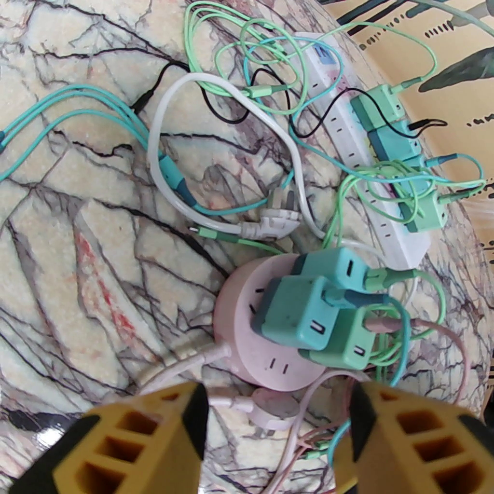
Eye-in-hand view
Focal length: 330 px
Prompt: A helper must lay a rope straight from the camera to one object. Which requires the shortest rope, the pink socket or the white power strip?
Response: The pink socket.

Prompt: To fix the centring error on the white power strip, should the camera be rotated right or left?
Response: Right.

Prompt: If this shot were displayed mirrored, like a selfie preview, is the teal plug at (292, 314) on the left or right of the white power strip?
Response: Right.

